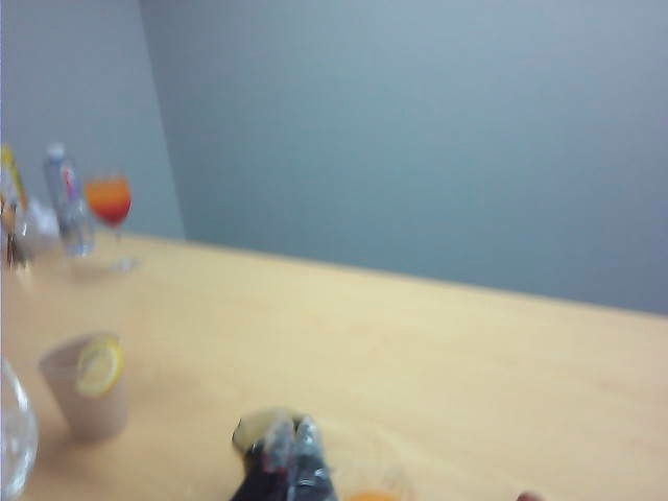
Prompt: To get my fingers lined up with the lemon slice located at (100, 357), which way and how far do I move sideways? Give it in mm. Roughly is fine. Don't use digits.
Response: left two hundred twenty millimetres

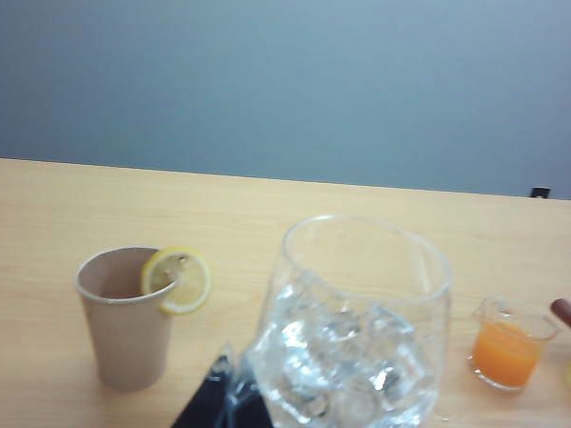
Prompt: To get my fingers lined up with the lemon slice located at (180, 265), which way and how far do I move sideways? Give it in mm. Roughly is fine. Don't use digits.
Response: left sixty-two millimetres

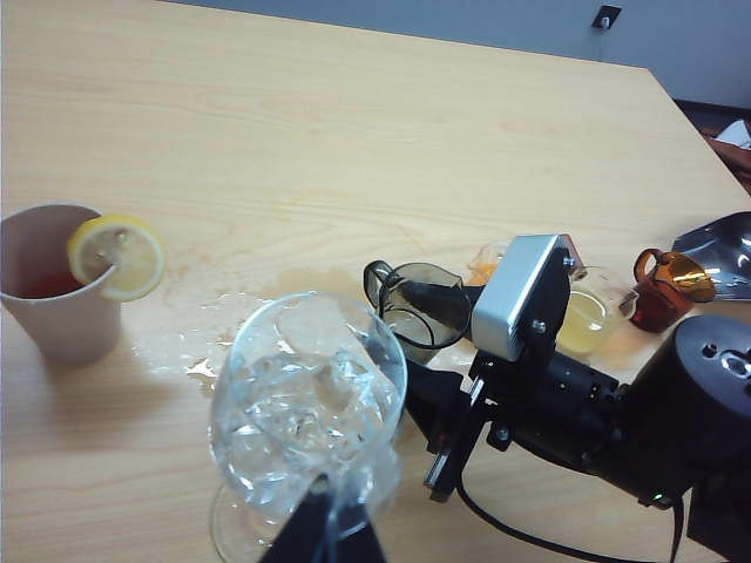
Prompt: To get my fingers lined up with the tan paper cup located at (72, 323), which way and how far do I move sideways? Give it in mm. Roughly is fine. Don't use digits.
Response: left one hundred seventy-nine millimetres

